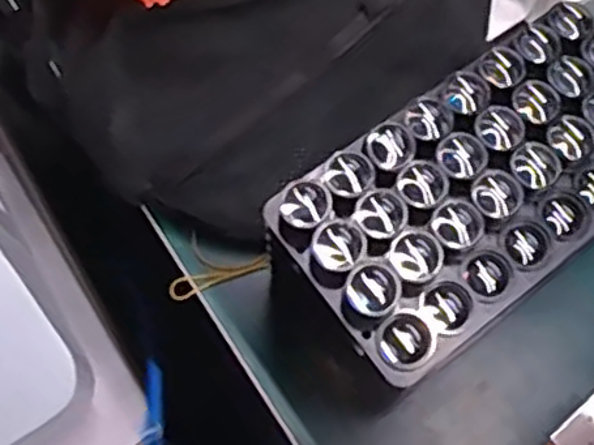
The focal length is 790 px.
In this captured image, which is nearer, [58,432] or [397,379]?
[397,379]

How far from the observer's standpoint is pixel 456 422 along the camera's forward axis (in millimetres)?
433

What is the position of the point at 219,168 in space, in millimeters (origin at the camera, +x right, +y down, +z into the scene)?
(-45, -33, 471)

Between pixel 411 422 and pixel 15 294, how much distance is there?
0.873 feet

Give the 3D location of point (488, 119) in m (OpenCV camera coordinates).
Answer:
(0.090, -0.048, 0.362)

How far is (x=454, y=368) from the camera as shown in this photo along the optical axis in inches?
17.27

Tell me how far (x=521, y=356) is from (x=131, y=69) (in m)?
0.271

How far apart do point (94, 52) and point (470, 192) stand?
23.5cm

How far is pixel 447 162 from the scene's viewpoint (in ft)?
1.159

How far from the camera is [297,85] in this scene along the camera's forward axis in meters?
0.486

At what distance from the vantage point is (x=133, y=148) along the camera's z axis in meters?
0.454

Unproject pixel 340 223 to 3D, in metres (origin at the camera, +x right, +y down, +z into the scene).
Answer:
(0.019, 0.000, 0.342)

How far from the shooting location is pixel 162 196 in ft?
1.514

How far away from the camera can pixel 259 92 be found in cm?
47.7

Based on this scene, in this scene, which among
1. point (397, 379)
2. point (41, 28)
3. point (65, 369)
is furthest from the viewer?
point (65, 369)

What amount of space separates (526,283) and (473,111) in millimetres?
82

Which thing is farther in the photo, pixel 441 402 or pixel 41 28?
pixel 41 28

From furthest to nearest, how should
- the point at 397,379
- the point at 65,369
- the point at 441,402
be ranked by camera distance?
the point at 65,369 > the point at 441,402 > the point at 397,379

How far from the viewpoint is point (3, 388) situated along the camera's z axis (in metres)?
0.545

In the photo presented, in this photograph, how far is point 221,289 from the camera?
45.8 cm

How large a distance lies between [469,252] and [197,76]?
0.205 m

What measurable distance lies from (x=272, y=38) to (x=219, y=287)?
0.503ft

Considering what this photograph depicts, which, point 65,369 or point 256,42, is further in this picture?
point 65,369
